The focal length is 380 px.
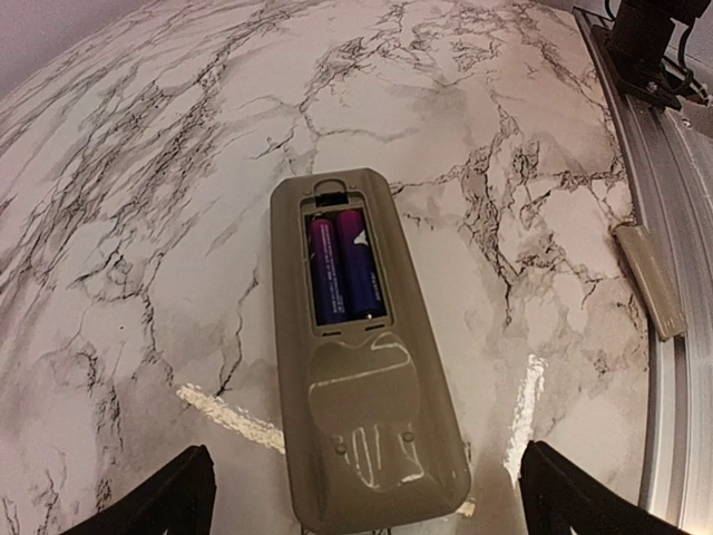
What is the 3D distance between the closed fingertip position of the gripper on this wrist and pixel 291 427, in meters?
0.024

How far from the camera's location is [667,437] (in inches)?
4.00

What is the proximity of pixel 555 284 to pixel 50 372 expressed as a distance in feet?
0.710

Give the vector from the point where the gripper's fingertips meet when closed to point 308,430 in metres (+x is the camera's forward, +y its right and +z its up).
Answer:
(0.000, -0.016, 0.012)

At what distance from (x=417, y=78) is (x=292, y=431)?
235 millimetres

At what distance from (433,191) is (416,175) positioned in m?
0.013

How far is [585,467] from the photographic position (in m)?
0.100

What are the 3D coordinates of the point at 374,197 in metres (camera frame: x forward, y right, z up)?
(0.139, 0.004, 0.029)

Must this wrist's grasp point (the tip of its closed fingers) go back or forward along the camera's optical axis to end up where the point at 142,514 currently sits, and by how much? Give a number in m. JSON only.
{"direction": "back", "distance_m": 0.036}

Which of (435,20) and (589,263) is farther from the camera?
(435,20)

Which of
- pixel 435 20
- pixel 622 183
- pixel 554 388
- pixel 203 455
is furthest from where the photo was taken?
pixel 435 20

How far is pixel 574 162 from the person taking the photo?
18.6 centimetres

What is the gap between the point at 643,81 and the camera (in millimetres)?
249

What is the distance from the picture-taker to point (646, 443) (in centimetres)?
10.2

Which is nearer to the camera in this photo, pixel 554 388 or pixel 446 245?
pixel 554 388

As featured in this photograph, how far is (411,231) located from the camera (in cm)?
15.7

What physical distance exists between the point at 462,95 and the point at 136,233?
0.211 metres

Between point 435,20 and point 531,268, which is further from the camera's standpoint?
point 435,20

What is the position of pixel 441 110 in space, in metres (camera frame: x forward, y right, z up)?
(0.211, 0.048, 0.100)

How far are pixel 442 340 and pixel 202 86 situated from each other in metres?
0.249

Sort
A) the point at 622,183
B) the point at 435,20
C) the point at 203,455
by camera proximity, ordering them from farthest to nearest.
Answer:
the point at 435,20 > the point at 622,183 > the point at 203,455

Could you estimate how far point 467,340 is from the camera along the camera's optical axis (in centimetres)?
12.9

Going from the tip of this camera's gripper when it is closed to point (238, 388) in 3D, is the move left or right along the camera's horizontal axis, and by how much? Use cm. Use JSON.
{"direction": "left", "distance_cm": 4.3}

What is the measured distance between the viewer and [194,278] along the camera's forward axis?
0.145m

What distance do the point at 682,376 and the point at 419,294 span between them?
0.121 meters

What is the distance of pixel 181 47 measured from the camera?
11.84 inches

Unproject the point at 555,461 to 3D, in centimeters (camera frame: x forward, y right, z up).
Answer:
(7.6, 4.7, -4.5)
